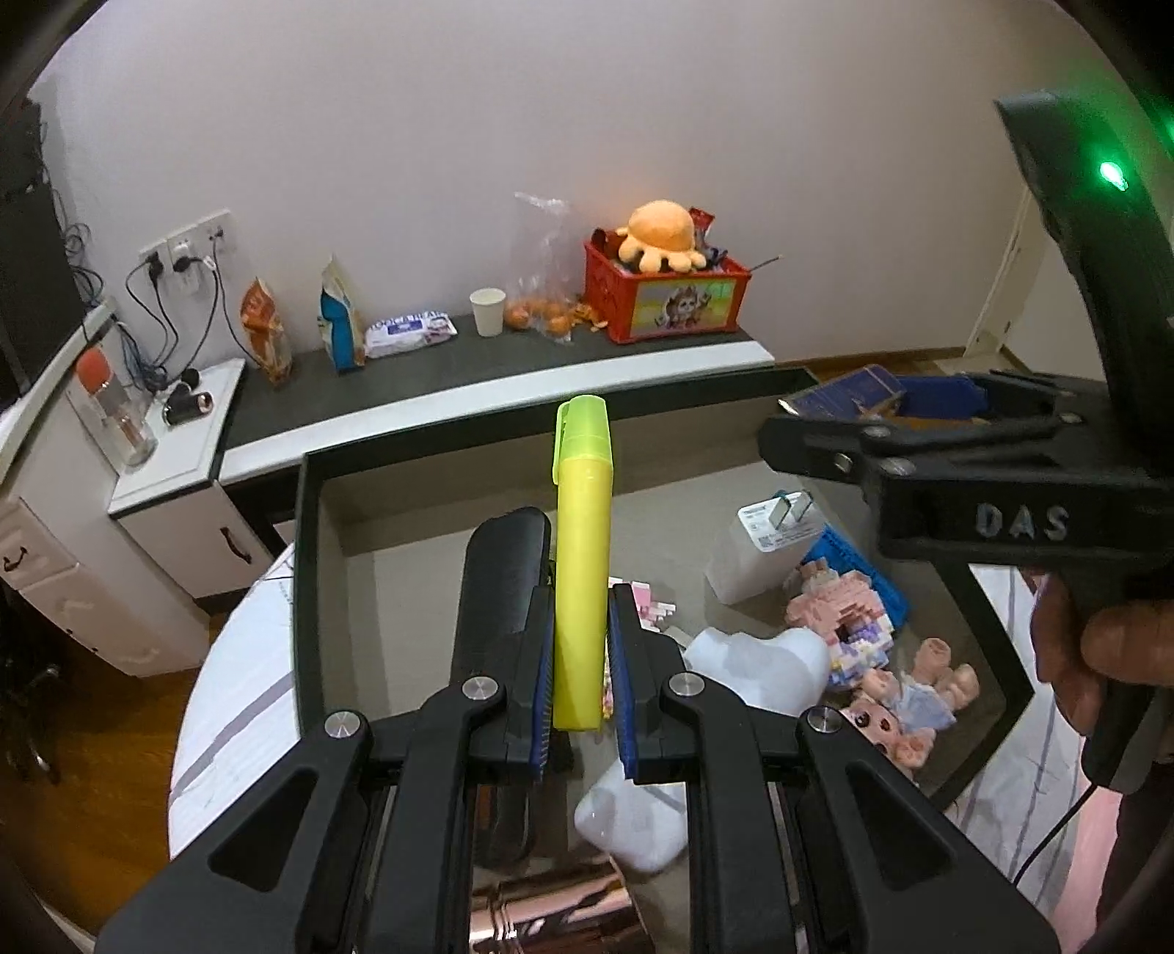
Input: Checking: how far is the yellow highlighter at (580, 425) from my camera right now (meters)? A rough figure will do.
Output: 0.14
